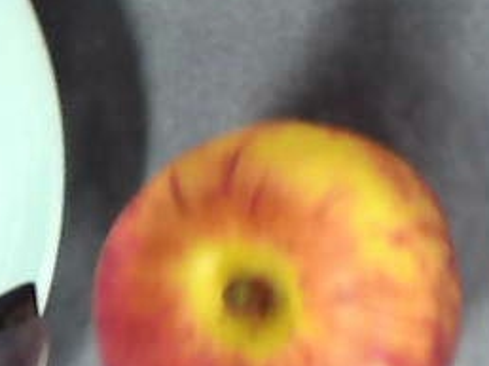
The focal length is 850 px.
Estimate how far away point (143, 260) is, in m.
0.156
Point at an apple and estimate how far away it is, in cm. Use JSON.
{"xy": [277, 289], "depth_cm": 15.1}
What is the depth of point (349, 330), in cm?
14.7
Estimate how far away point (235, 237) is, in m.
0.153
